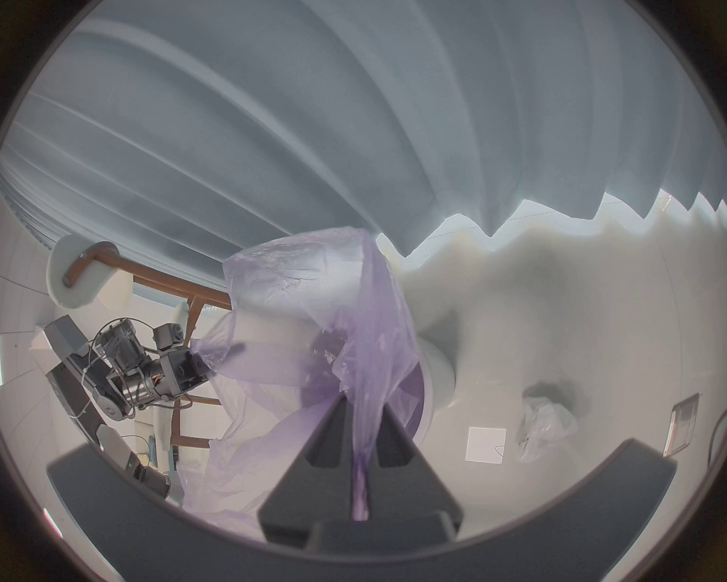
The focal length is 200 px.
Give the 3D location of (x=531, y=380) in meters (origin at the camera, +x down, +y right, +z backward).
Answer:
(0.163, 0.317, -0.271)

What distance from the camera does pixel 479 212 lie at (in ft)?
1.120

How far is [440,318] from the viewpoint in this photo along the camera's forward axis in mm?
428

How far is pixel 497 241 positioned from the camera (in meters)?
0.388

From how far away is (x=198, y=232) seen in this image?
0.499 meters

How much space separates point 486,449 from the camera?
0.273 m

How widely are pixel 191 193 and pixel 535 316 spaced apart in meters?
0.796

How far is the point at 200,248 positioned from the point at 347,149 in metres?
0.592

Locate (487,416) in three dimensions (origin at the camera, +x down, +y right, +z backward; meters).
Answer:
(0.240, 0.244, -0.298)

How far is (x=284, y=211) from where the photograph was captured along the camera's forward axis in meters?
0.387

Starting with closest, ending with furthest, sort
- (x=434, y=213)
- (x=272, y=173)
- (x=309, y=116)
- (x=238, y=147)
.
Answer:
(x=309, y=116) → (x=238, y=147) → (x=272, y=173) → (x=434, y=213)

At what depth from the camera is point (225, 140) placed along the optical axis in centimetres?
24.6

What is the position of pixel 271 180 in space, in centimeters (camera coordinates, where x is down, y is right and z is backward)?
(-22.1, -17.8, -33.5)

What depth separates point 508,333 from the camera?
0.327 metres

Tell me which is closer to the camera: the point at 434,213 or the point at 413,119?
the point at 413,119

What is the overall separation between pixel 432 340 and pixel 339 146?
0.417 meters

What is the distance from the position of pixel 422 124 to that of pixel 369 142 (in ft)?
0.295

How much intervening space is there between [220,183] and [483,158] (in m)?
0.440

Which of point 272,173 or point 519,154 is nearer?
point 519,154

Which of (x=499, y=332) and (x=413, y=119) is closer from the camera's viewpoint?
(x=413, y=119)

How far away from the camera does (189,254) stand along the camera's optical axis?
22.70 inches

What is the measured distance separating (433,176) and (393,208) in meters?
0.103

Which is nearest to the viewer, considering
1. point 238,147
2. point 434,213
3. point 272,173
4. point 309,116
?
point 309,116
